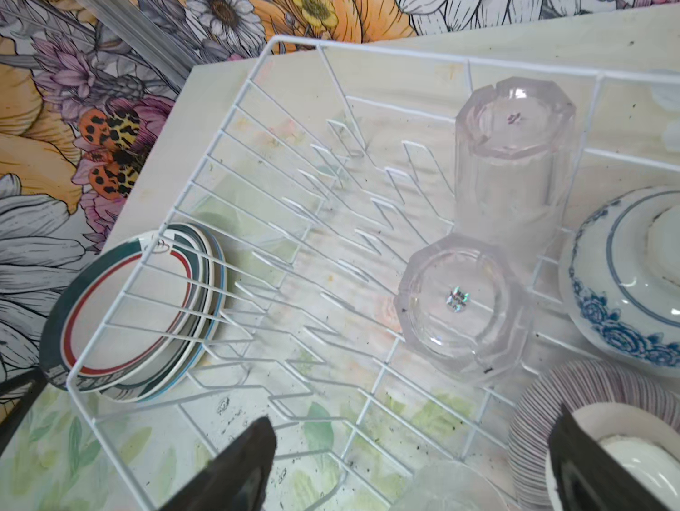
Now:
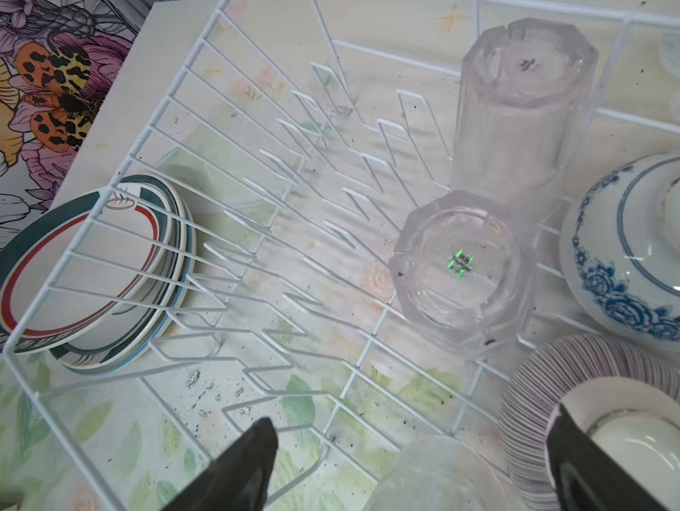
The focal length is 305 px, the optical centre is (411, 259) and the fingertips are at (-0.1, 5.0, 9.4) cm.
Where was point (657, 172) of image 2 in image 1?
[642, 207]
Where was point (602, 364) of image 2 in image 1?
[599, 391]
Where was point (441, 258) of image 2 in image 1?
[441, 293]
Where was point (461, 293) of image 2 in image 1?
[459, 325]
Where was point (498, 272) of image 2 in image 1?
[491, 306]
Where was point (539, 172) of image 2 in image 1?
[531, 210]
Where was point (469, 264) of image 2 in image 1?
[465, 300]
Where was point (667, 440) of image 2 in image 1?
[658, 464]
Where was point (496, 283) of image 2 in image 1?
[490, 316]
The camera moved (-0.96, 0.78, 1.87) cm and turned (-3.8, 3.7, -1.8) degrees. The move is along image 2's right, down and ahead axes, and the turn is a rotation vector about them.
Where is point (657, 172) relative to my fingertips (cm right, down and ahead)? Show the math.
In image 1: (642, 207)
Lens distortion: small
Corrected for the turn = (642, 207) rotated by (3.8, -3.7, 1.8) degrees = (617, 196)
Disparity in x = 617 - 657 = -40 px
Pixels from centre = 617 - 411 = 206 px
Depth = (focal length · move right - pixels from centre · move ahead) / disparity = (305 · (-0.96) - 206 · 1.87) / (-40) = (-292.8 - 385.22) / (-40) = -678.02 / (-40) = 17.0 cm
Right of the camera ≈ 13.8 cm
Down from the camera ≈ -4.5 cm
From the fingertips = (right, down, depth) - fingertips = (13.8, -4.5, 17.0) - (-0.1, 5.0, 9.4) = (13.9, -9.5, 7.6) cm
Is that point where the fingertips would close? no
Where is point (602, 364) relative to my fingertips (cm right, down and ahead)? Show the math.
In image 1: (599, 391)
Lens distortion: small
Corrected for the turn = (599, 391) rotated by (3.8, -3.7, 1.8) degrees = (565, 369)
Disparity in x = 565 - 602 = -37 px
Pixels from centre = 565 - 411 = 154 px
Depth = (focal length · move right - pixels from centre · move ahead) / disparity = (305 · (-0.96) - 154 · 1.87) / (-37) = (-292.8 - 287.98) / (-37) = -580.78 / (-37) = 15.7 cm
Right of the camera ≈ 9.9 cm
Down from the camera ≈ 5.0 cm
From the fingertips = (right, down, depth) - fingertips = (9.9, 5.0, 15.7) - (-0.1, 5.0, 9.4) = (10.0, 0.0, 6.3) cm
Is that point where the fingertips would close? no
